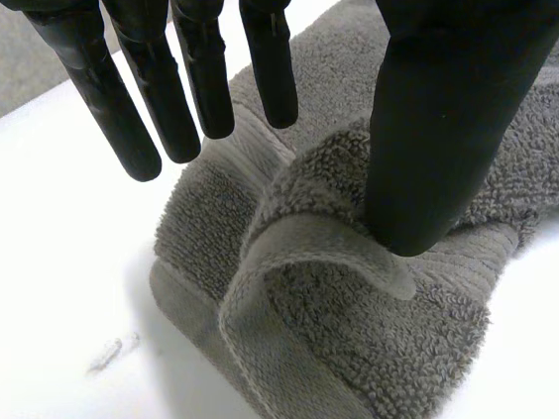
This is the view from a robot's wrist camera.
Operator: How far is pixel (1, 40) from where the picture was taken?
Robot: 54.3 centimeters.
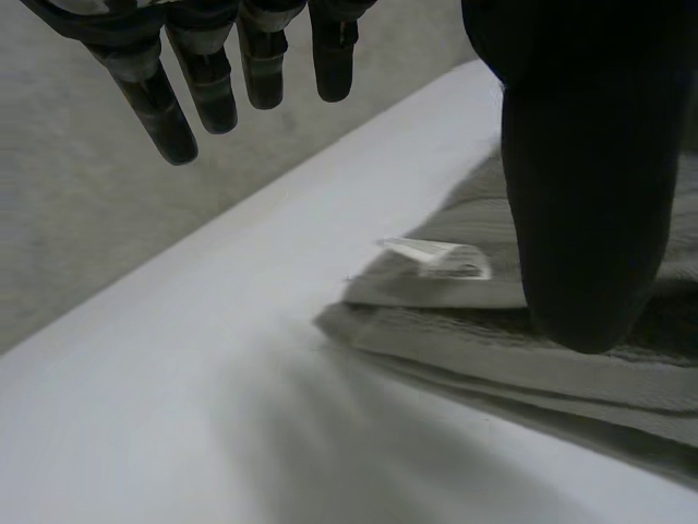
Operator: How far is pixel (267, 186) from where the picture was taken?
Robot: 73.6 centimeters.
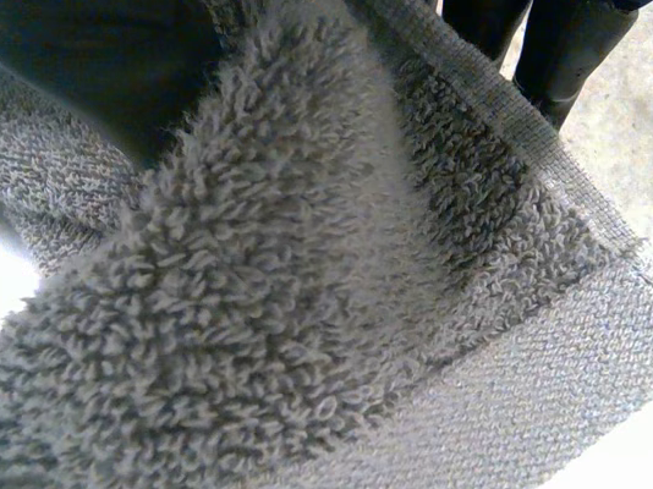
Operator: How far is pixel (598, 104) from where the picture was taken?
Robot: 55.4 centimeters.
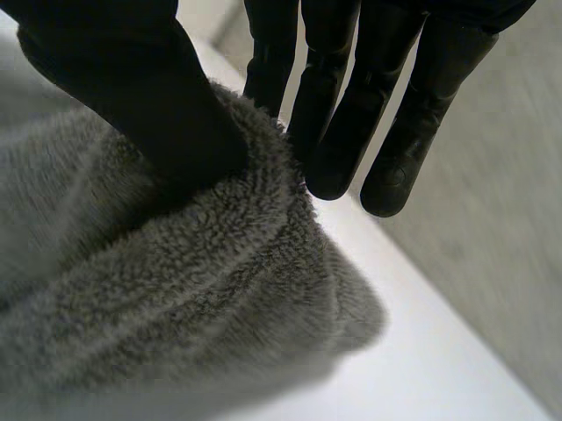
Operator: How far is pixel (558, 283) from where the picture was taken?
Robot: 52.7 centimeters.
